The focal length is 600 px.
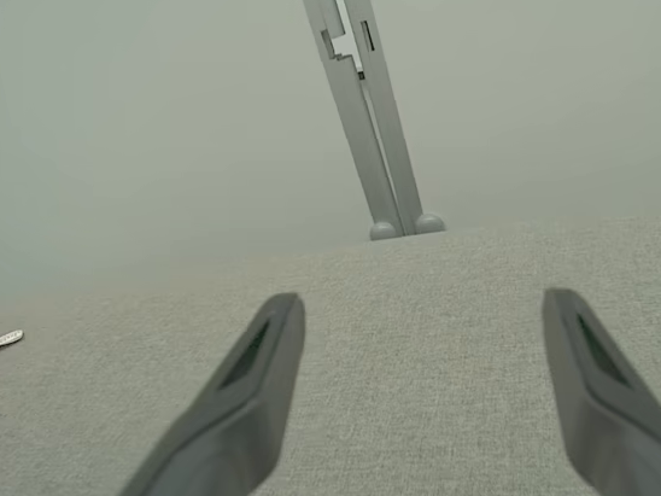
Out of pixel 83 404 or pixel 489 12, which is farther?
pixel 489 12

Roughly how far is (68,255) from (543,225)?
834 mm

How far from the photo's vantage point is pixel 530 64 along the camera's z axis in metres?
0.692

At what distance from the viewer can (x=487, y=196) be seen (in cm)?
78.8

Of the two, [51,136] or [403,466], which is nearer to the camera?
[403,466]

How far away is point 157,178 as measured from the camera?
2.984 ft

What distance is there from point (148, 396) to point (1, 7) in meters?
0.689

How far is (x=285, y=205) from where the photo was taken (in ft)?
2.877

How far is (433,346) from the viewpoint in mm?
337

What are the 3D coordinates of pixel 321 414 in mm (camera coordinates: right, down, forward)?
(-4, 89, 317)

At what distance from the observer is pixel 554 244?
1.329 ft

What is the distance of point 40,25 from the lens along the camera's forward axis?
0.837 meters

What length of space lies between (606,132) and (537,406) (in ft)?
1.774

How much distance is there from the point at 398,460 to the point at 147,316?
285mm

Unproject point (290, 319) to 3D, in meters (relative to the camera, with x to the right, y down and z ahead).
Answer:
(-0.007, 0.013, 0.105)

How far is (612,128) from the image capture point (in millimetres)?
700

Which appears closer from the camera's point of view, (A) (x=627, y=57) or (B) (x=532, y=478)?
(B) (x=532, y=478)

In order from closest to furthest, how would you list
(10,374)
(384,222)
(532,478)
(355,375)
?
(532,478) < (355,375) < (10,374) < (384,222)

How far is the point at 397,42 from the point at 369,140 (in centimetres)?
13.1

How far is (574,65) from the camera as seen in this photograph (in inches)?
26.69

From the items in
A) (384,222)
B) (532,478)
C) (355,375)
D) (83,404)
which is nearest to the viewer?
(532,478)

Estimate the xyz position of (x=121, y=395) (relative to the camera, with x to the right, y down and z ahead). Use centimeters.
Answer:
(-13.3, 9.5, 39.8)

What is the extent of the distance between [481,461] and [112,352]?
0.301 metres
